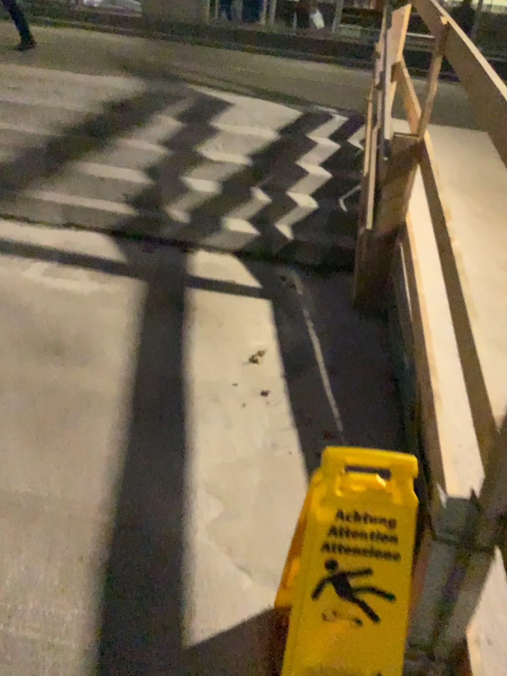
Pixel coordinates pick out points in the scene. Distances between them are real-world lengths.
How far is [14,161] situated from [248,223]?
6.42 ft

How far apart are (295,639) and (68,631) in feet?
1.93

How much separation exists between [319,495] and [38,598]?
0.82 m

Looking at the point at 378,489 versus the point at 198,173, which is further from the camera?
the point at 198,173

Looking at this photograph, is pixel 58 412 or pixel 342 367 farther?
pixel 342 367

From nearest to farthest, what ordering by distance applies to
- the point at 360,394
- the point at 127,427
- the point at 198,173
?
the point at 127,427 → the point at 360,394 → the point at 198,173

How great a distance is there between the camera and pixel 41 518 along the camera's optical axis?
75.9 inches

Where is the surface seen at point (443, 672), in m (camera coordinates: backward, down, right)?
(-1.43, 0.75, 0.43)

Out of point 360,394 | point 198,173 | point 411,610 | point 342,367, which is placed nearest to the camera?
point 411,610

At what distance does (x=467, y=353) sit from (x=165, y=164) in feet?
11.5

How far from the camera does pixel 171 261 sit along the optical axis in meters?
4.09

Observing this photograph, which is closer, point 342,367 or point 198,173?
point 342,367

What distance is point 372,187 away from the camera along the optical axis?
3895mm

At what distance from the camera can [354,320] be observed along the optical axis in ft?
11.7

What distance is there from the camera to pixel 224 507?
207 centimetres

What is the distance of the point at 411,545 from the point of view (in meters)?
1.71

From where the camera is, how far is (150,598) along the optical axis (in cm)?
170

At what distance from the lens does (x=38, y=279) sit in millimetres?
3627

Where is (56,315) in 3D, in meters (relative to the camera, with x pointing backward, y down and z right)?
(-3.23, -0.12, -1.00)

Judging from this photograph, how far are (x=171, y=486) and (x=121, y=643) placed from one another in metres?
0.62

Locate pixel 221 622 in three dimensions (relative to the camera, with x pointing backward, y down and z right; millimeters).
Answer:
(-1663, 738, -82)

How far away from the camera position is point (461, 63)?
7.49 feet

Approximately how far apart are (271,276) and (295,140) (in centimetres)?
148
